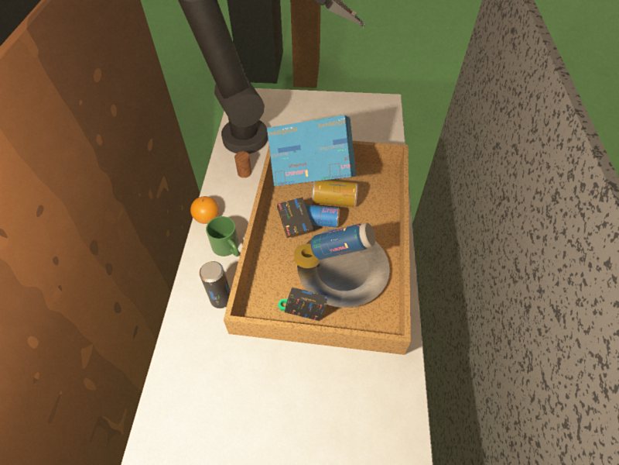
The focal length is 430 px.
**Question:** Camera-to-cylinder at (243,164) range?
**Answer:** About 124.2 cm

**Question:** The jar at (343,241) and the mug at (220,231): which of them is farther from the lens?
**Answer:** The mug

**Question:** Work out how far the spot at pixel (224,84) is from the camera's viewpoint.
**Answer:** About 116.6 cm

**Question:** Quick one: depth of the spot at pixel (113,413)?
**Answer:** About 130.4 cm

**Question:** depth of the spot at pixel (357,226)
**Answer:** About 98.6 cm

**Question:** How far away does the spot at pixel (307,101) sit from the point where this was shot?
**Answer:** About 149.6 cm

